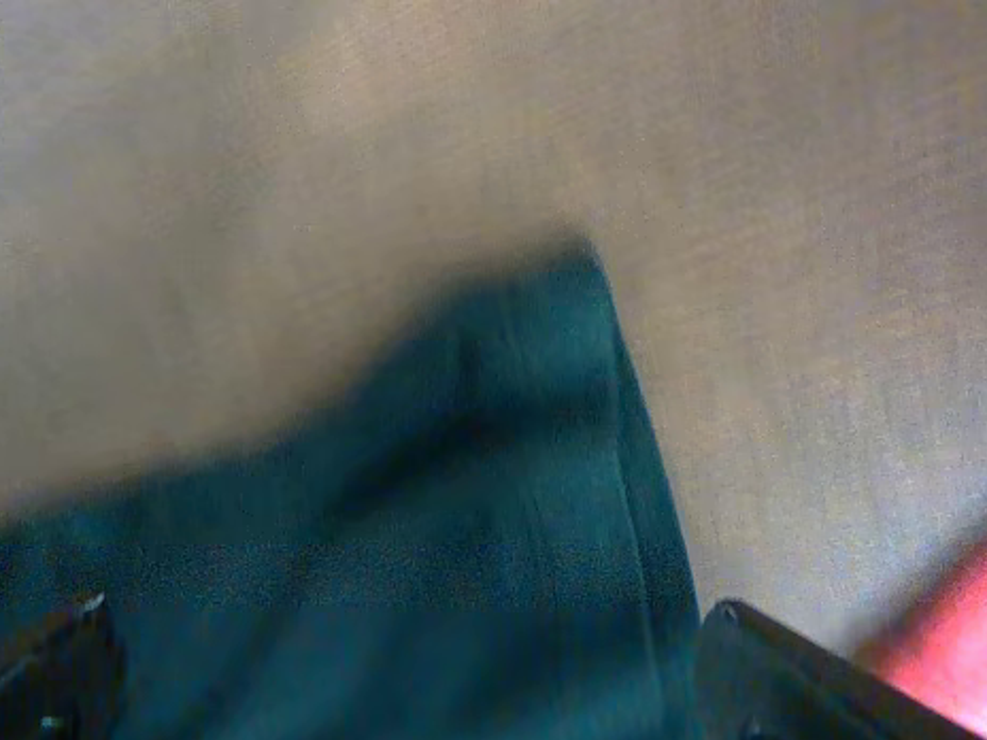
Give the along-axis distance from the fingertip plane to the corner cloth located at (456, 530). Tell me briefly.
=> 6.5 centimetres more.
Would the gripper have to move left or right to meet the corner cloth located at (456, 530)? Tell me briefly.
=> right
